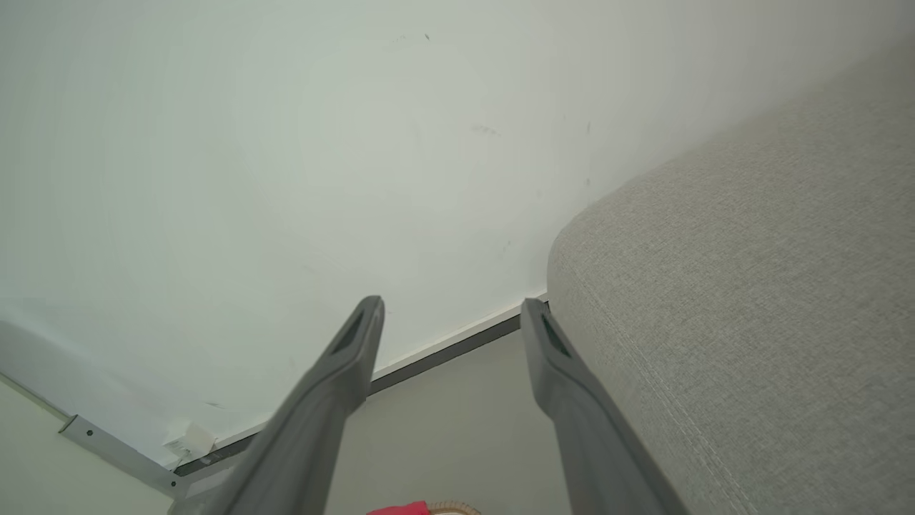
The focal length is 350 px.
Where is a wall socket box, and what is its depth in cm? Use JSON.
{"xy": [189, 442], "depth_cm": 91.2}
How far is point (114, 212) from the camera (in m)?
0.628
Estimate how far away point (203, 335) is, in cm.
78.6
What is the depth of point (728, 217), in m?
0.275
